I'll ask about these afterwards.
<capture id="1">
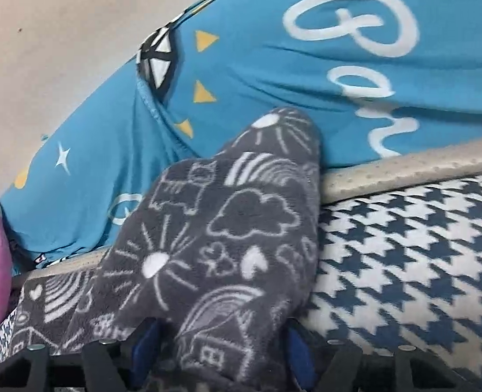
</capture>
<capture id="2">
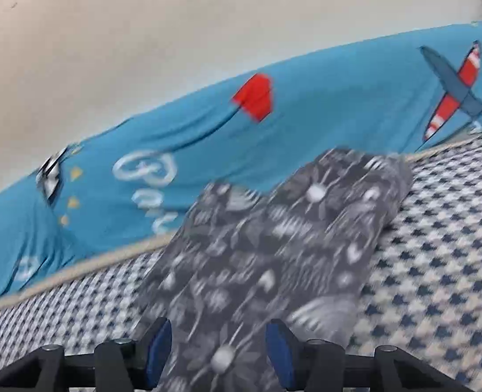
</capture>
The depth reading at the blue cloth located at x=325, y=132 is 41.4 cm.
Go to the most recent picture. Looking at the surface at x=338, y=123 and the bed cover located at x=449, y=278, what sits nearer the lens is the bed cover located at x=449, y=278.
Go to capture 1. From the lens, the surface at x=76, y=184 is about 37.9 cm away.
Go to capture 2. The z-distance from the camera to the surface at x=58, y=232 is 45.6 cm.
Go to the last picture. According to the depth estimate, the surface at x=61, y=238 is 45.8 cm from the camera.
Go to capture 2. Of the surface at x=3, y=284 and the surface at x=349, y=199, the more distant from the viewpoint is the surface at x=3, y=284.
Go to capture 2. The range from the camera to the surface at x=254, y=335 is 21.0 cm.
